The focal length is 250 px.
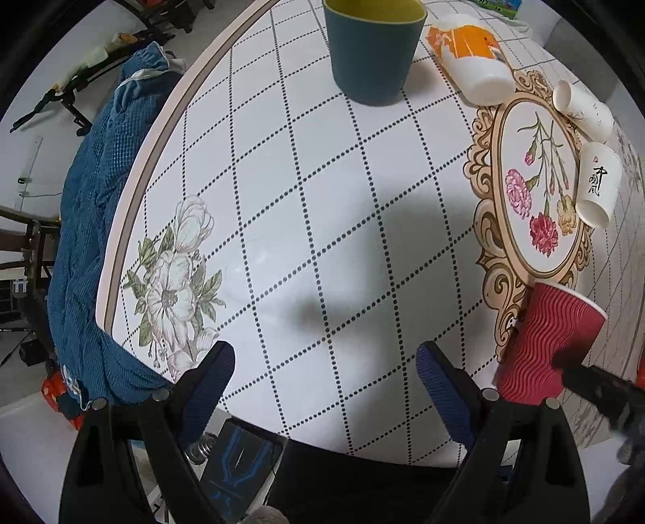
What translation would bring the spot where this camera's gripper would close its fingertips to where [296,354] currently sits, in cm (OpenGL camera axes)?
(-2.2, -3.2, -6.5)

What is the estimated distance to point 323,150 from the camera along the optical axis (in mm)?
190

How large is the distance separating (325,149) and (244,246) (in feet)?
0.349

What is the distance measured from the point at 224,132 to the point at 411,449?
362 mm

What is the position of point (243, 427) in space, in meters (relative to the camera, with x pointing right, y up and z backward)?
(-0.347, -0.668, -0.874)

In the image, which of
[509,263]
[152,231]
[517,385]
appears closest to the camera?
[517,385]

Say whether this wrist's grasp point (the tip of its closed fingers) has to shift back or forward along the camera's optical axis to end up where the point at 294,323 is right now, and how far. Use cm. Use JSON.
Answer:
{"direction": "forward", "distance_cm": 6.4}

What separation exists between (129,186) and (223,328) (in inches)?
7.93

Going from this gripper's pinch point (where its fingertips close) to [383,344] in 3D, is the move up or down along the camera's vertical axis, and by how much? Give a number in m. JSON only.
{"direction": "down", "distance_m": 0.022}

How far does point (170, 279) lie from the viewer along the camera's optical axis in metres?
0.203

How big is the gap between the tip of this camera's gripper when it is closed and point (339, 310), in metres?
0.063

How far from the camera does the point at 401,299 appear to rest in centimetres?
18.8

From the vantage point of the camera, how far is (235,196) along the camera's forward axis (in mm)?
197

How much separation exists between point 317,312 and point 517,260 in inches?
7.46

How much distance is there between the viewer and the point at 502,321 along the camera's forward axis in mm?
180

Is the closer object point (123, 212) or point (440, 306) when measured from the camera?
point (440, 306)

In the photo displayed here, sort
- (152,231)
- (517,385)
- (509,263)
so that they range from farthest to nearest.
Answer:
(152,231), (509,263), (517,385)

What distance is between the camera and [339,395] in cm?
19.3

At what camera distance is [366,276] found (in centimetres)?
19.0

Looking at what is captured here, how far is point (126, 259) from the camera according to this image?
209 mm

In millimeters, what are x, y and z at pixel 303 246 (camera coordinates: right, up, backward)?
(-16, 21, -193)

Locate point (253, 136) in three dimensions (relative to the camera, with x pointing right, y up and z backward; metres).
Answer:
(-0.064, 0.125, -0.194)

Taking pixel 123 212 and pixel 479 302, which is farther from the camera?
pixel 123 212

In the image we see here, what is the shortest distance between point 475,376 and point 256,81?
36.3 cm

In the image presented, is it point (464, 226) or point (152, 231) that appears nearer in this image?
point (464, 226)

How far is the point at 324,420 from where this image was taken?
0.194 metres

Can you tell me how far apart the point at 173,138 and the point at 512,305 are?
0.380m
